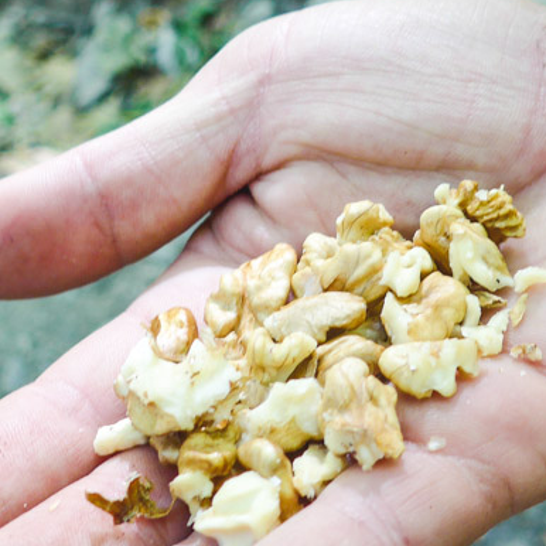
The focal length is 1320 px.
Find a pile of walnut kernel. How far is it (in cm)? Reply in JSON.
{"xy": [317, 359], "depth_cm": 24.1}
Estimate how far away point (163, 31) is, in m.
0.45
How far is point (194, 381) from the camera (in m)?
0.23
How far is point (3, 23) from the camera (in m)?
0.49
